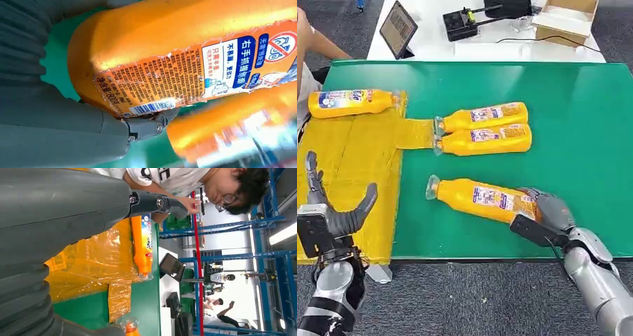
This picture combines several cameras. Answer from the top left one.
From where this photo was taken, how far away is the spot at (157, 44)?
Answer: 0.090 metres
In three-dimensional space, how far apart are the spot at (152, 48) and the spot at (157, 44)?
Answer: 0.003 metres
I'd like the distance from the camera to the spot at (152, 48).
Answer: 0.091 metres
